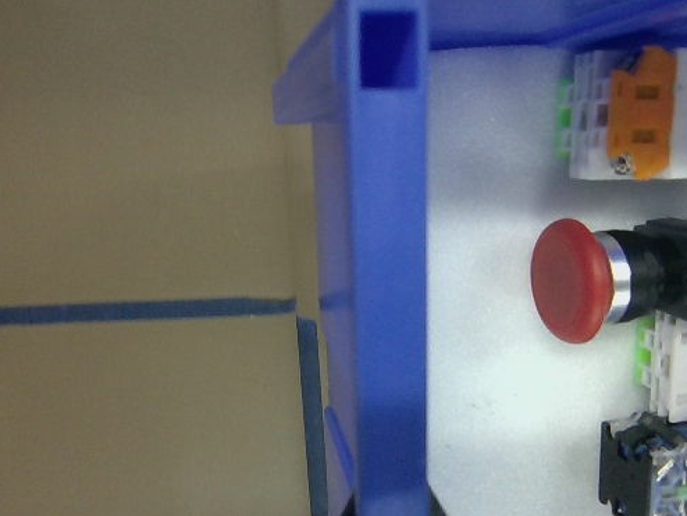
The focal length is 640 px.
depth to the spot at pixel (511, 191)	25 centimeters
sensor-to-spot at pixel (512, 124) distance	24 centimeters
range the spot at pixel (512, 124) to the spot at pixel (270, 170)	12 centimeters
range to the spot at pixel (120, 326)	32 centimeters
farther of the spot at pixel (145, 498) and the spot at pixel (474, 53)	the spot at pixel (145, 498)
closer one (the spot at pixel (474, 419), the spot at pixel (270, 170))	the spot at pixel (474, 419)
